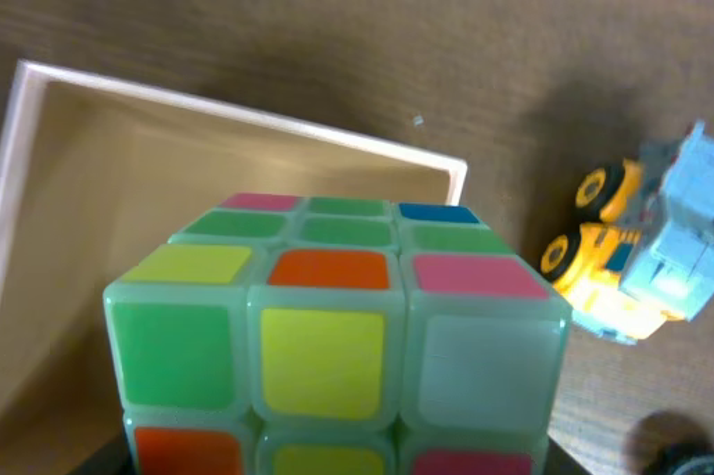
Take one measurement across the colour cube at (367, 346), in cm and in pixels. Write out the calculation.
Real size ≈ 5.6 cm
Opposite edges: (112, 346), (564, 346)
Size in pixels = 564 − 112 = 452 px
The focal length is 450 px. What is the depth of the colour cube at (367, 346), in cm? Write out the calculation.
Depth = focal length × real size / size in pixels = 450 × 5.6 / 452 = 5.6 cm
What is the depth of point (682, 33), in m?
0.265
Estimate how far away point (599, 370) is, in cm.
27.2
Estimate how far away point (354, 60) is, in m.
0.277
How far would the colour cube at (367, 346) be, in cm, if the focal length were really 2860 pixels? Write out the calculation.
Depth = focal length × real size / size in pixels = 2860 × 5.6 / 452 = 35.4 cm
